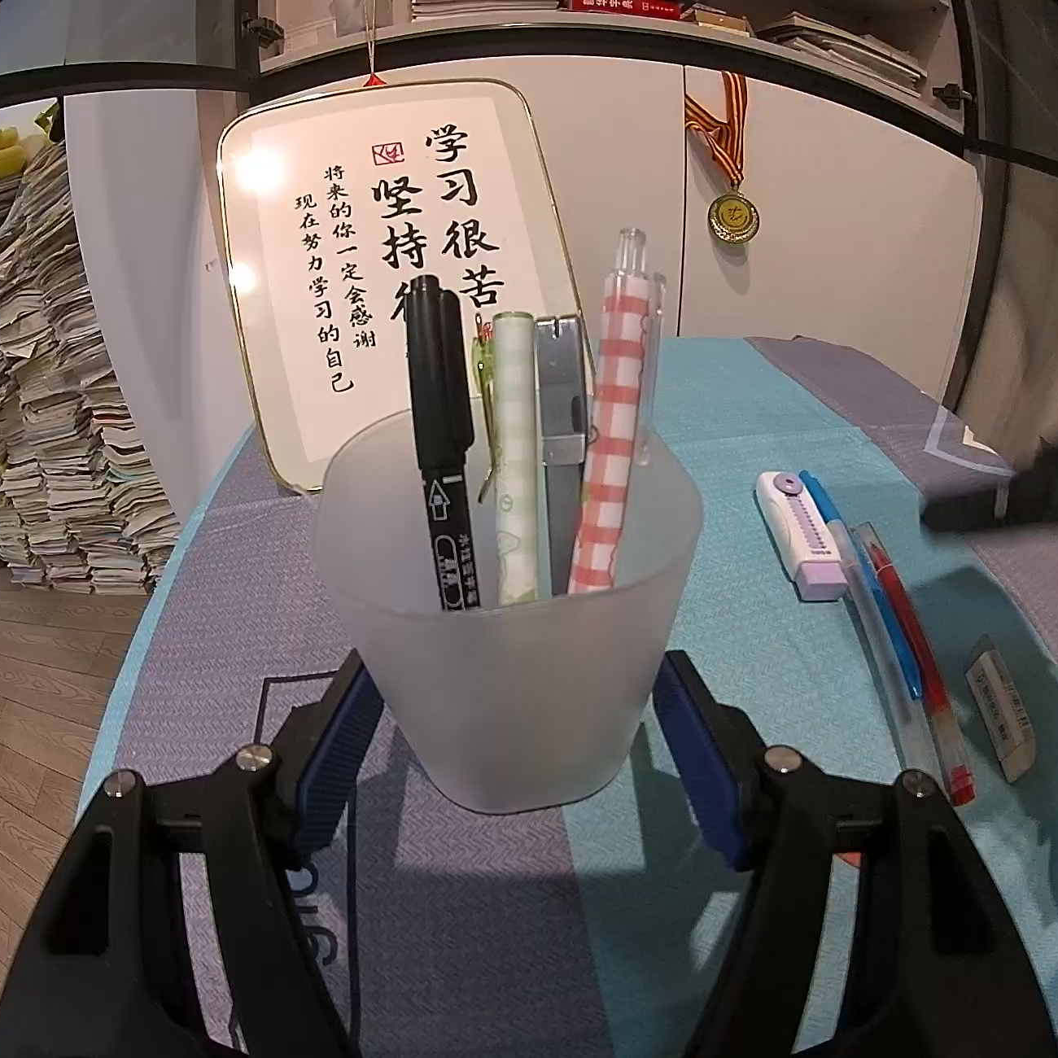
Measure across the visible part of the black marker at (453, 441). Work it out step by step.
Real size ≈ 1.3 cm
Edges: (415, 445), (474, 439)
Size in pixels = √((474 - 415)² + (445 - 439)²) = 59 px
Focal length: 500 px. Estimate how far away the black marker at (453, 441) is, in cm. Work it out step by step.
Distance = focal length · real size / size in pixels = 500 · 1.3 / 59 = 11.0 cm
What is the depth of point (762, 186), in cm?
45.0
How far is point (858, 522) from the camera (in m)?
0.218
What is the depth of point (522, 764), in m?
0.100
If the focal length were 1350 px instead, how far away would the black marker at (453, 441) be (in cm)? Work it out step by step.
Distance = focal length · real size / size in pixels = 1350 · 1.3 / 59 = 29.7 cm
